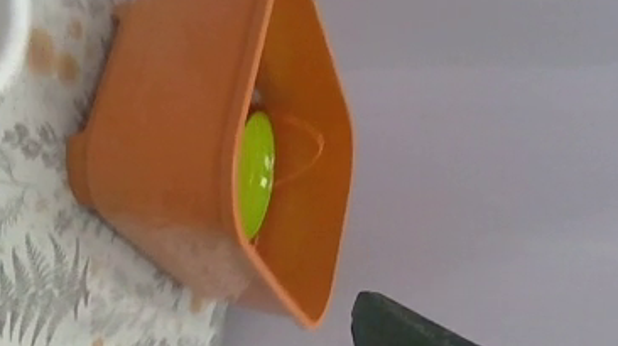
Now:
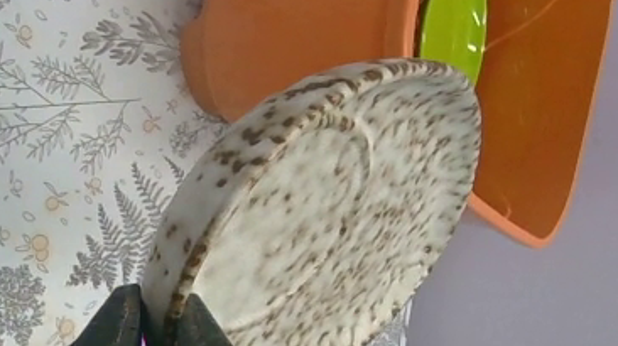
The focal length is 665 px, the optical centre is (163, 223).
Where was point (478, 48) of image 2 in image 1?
[268, 184]
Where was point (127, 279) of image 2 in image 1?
[13, 328]
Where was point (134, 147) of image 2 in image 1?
[28, 221]
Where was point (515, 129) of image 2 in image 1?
[293, 246]
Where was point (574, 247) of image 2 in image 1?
[335, 342]
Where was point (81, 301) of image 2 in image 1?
out of view
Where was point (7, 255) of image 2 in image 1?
out of view
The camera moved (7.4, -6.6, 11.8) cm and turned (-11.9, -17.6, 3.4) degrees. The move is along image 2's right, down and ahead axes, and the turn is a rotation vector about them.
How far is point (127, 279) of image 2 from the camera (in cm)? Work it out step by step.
Same point in image 1: (13, 328)
Lens distortion: small
With the camera's turn undone = (13, 328) rotated by (11.9, 17.6, -3.4) degrees = (223, 190)
Disparity in x = 223 - 127 = 96 px
Pixels from centre = 223 - 163 = 60 px
Depth = (focal length * move right - pixels from centre * move ahead) / disparity = (665 * 7.4 - 60 * 11.8) / 96 = (4921 - 708) / 96 = 4213 / 96 = 43.9 cm
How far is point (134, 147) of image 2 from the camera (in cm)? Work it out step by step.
Same point in image 1: (28, 221)
Lens distortion: small
With the camera's turn undone = (28, 221) rotated by (11.9, 17.6, -3.4) degrees = (230, 83)
Disparity in x = 230 - 134 = 96 px
Pixels from centre = 230 - 163 = 67 px
Depth = (focal length * move right - pixels from centre * move ahead) / disparity = (665 * 7.4 - 67 * 11.8) / 96 = (4921 - 790.6) / 96 = 4130.4 / 96 = 43.0 cm
